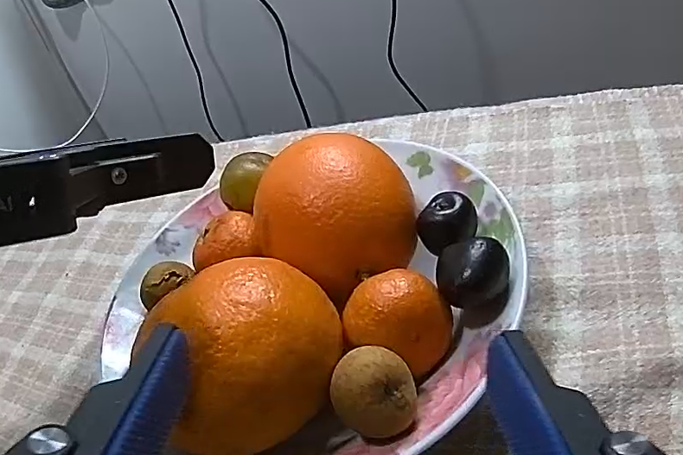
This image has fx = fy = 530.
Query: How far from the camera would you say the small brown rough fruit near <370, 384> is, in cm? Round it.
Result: 14
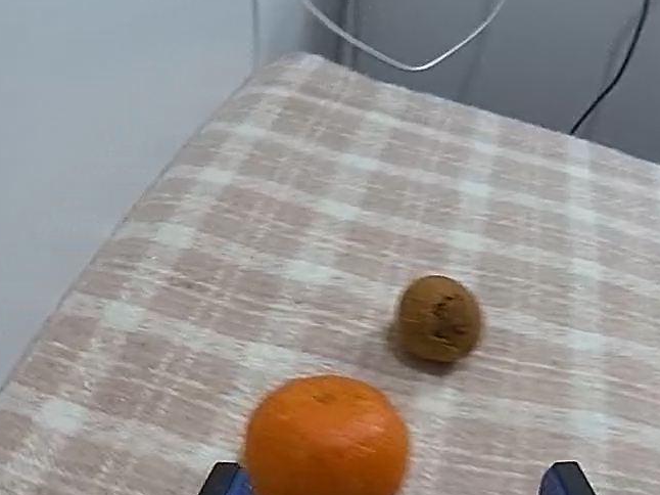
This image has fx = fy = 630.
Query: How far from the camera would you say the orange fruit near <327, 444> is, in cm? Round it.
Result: 14
